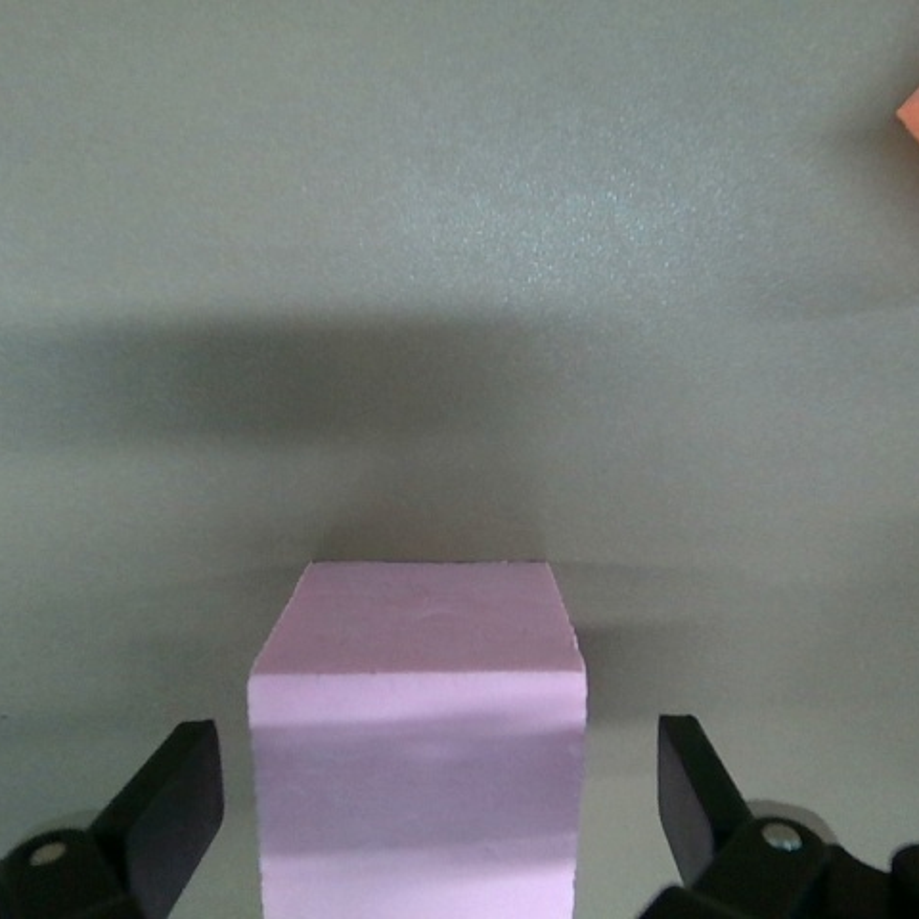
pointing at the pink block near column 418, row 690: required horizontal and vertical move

left 2 mm; up 25 mm

